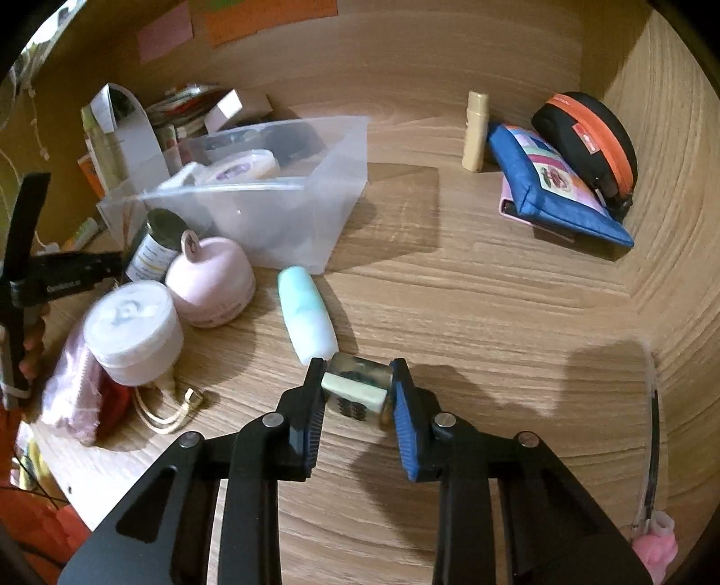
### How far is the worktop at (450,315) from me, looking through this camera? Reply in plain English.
16.3 centimeters from the camera.

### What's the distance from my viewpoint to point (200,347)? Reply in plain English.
16.0 centimeters or so.

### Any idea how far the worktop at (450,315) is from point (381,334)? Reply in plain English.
I'd say 4.5 centimeters.

